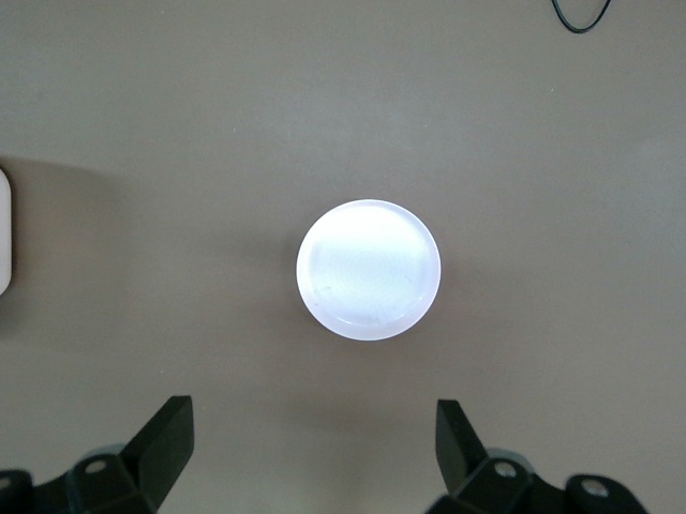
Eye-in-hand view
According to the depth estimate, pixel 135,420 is 59.9cm from the camera.
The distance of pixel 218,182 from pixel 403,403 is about 39.4cm.
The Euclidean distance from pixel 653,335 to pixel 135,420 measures 73.8cm.
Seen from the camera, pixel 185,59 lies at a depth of 51.3cm.
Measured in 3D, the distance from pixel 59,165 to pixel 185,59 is 21.8cm.
